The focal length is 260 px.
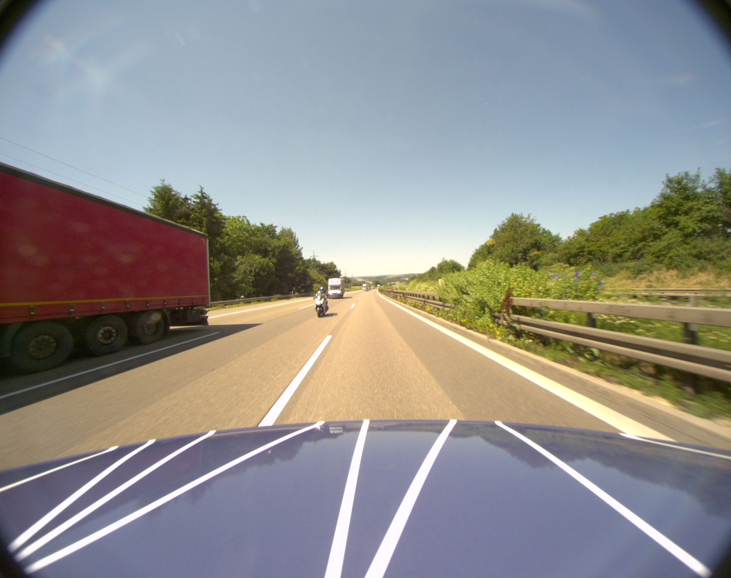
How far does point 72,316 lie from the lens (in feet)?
18.8

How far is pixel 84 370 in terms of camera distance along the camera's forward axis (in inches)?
228

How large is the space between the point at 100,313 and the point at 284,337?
4.71 metres

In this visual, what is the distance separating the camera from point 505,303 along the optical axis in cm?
583

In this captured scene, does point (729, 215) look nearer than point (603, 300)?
No

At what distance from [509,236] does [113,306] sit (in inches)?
2539

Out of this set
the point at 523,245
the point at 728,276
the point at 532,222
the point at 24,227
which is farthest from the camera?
the point at 532,222

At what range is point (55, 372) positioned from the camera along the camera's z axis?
17.8 ft

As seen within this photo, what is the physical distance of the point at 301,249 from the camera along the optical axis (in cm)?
7347

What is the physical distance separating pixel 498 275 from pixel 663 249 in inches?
1228

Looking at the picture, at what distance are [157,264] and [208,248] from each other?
284cm

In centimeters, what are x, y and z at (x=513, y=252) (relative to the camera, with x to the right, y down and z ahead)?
(3192, -857, 5591)

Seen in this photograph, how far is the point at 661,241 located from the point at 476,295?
110 feet

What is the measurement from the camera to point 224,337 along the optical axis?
9454 millimetres

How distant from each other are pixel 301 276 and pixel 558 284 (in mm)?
66174

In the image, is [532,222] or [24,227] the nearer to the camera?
[24,227]

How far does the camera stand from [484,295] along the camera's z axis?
24.1 feet

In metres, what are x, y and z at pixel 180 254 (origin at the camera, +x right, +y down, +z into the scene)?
(-6.70, -1.35, 9.25)

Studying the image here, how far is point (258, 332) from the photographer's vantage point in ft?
33.7

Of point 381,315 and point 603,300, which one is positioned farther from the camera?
point 381,315

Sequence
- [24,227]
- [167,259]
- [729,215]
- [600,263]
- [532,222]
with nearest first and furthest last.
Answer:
[24,227]
[167,259]
[729,215]
[600,263]
[532,222]

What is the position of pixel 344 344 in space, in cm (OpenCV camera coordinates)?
(-68, 159, 775)

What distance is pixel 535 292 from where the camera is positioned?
6968mm
